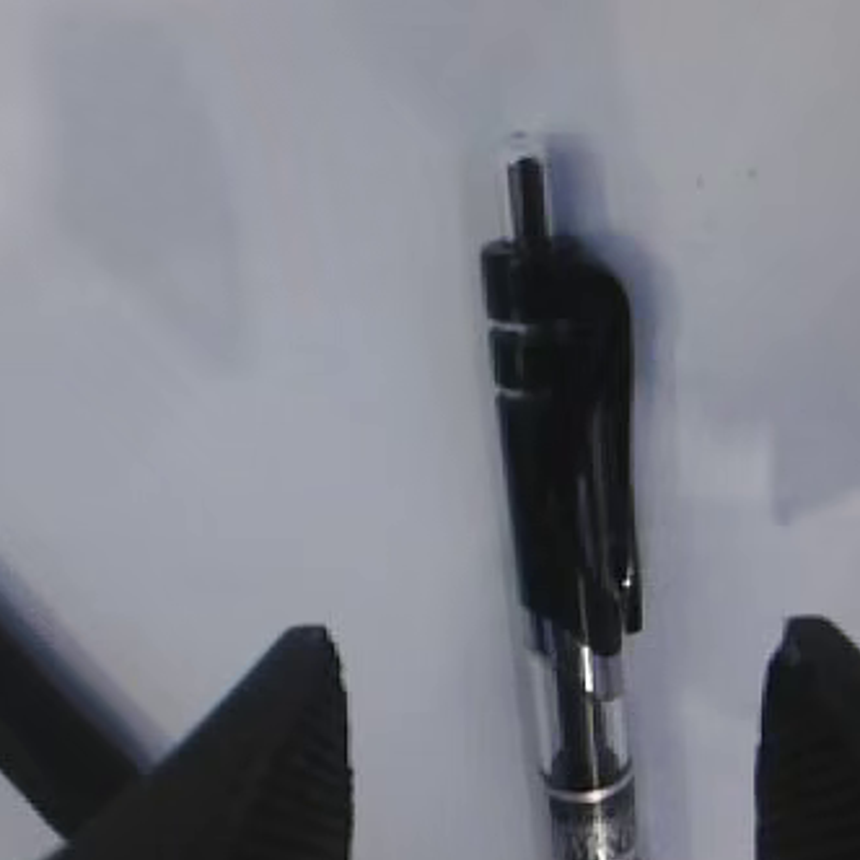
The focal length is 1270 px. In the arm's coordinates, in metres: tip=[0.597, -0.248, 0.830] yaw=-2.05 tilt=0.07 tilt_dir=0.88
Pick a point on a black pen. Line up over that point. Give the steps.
Black pen: at (560, 319)
Going straight down, the gripper lands at: (554, 539)
Error right in the image ≈ 0.001 m
Error up in the image ≈ 0.024 m
Image right, in the arm's axes = (cos(yaw), sin(yaw)) = (cos(-2.05), sin(-2.05)) = (-0.461, -0.887)
Image up, in the arm's axes = (-sin(yaw), cos(yaw)) = (0.887, -0.461)
Move = error right * image right + error up * image up = 0.001 * (-0.461, -0.887) + 0.024 * (0.887, -0.461) = (0.021, -0.012) m
New position = tip + move = (0.597, -0.248) + (0.021, -0.012) = (0.618, -0.260) m
Distance to move = sqrt(0.021^2 + (-0.012)^2) = 0.024 m
Lined up before the move (within 0.02 m)? 0.024 >= 0.02, so no
